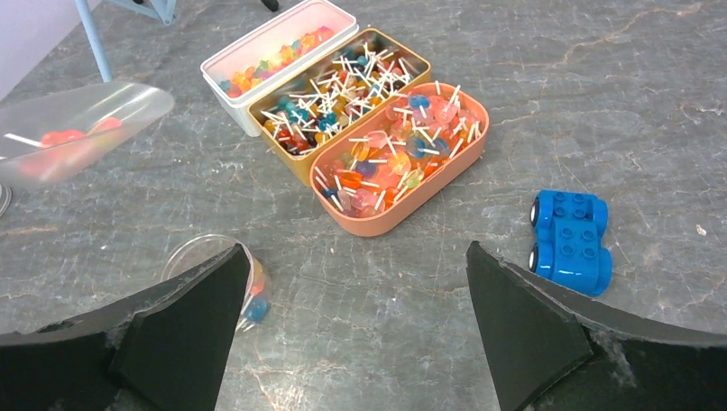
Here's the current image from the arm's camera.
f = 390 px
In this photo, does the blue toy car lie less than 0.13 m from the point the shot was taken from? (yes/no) no
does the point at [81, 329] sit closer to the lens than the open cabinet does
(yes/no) open cabinet not found
